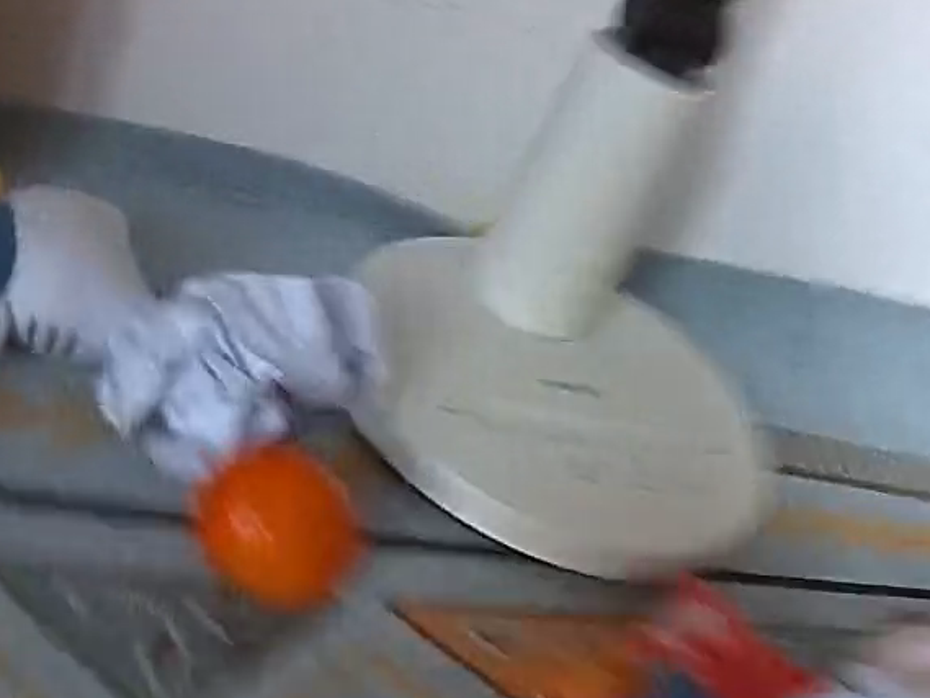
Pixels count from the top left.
- Is the left half of the image free of the smooth orange ball?
- no
- Seen from the camera, which direction should I sweep my arm to get from the flat red packet at (680, 685) over to the smooth orange ball: right or left?
- left
- Rotating the picture 90 degrees counterclockwise, which would sit farther left, the flat red packet at (680, 685) or the smooth orange ball?
- the smooth orange ball
